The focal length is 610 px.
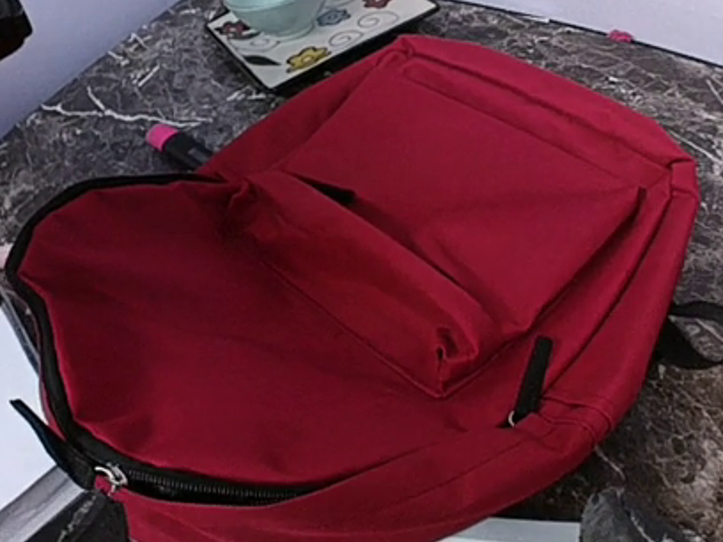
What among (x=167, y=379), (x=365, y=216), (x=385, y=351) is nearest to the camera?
(x=167, y=379)

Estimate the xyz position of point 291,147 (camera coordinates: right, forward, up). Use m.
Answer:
(-0.056, 0.476, 0.098)

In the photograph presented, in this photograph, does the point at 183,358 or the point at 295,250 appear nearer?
the point at 183,358

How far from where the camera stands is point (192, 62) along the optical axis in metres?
0.658

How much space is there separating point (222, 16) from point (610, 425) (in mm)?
633

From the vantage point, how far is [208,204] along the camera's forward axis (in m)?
0.433

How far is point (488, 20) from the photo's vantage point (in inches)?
23.24

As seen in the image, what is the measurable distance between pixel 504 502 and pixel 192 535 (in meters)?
0.130

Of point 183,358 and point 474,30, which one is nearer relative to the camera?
point 183,358

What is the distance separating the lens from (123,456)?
0.682 ft

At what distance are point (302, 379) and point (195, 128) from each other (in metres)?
0.361

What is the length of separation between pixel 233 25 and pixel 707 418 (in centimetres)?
62.9

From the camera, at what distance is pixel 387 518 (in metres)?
0.219

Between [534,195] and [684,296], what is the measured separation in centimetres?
12.0

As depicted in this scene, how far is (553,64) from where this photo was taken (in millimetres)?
521

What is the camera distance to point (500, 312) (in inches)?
12.63

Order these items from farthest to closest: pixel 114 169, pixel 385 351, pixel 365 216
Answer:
pixel 114 169, pixel 365 216, pixel 385 351

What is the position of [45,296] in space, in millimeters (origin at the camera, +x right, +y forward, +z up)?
(-159, 279, -15)

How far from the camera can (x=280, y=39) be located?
62.0cm

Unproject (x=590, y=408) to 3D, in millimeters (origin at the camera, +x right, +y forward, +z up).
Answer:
(106, 263, -65)

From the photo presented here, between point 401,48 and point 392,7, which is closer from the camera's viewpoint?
point 401,48

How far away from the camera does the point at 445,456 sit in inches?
9.41

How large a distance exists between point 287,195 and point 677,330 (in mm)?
264
